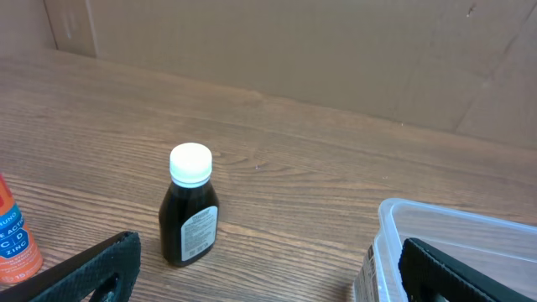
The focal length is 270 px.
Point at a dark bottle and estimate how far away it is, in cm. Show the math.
Position in the image: (189, 208)
Endpoints: (163, 202), (218, 207)
Span in pixels = √((218 − 163)² + (207 − 202)²) = 55 px
True span ≈ 4.4 cm
Depth = focal length × true span / span in pixels = 270 × 4.4 / 55 = 21.6 cm
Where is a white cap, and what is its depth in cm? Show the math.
Position in the image: (190, 156)
Endpoints: (190, 143), (190, 187)
Span in pixels = 187 − 143 = 44 px
True span ≈ 3.3 cm
Depth = focal length × true span / span in pixels = 270 × 3.3 / 44 = 20.2 cm
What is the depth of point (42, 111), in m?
0.395
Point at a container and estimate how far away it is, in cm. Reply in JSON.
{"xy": [489, 242], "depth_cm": 21.9}
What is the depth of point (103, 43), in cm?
57.2
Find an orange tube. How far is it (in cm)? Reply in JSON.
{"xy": [21, 259], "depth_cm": 20.0}
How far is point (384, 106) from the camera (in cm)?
58.7
